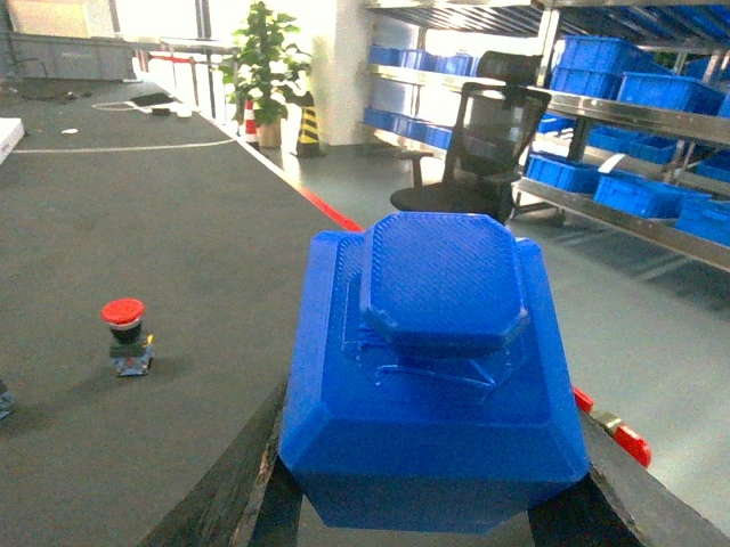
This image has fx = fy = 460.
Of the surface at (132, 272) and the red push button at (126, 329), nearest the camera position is the red push button at (126, 329).
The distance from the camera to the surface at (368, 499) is 76 mm.
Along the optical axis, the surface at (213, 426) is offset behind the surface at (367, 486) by 363 mm.
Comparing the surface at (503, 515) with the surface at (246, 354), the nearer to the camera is the surface at (503, 515).
